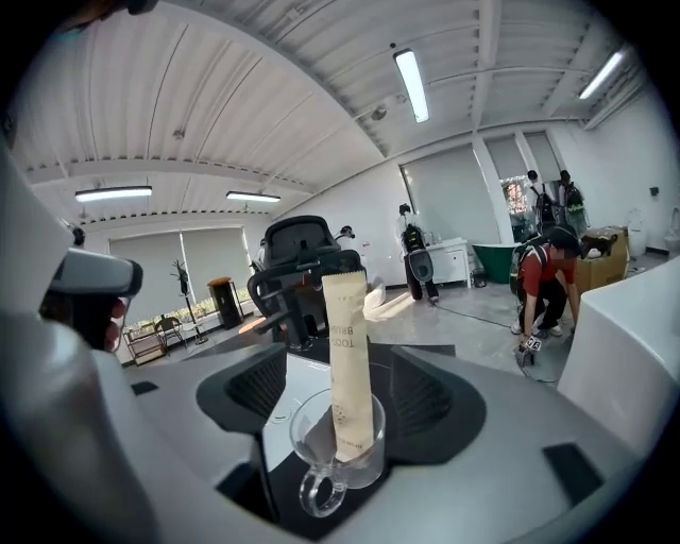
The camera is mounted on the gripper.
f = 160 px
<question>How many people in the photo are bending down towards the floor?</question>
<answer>One person</answer>
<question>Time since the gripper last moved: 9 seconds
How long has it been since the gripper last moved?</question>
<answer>9 seconds</answer>
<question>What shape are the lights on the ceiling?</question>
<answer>Long, thin rectangles</answer>
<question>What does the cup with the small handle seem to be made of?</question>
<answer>It seems to be made of clear glass or plastic.</answer>
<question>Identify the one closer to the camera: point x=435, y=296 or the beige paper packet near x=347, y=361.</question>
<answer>The beige paper packet near x=347, y=361 is nearer the lens.</answer>
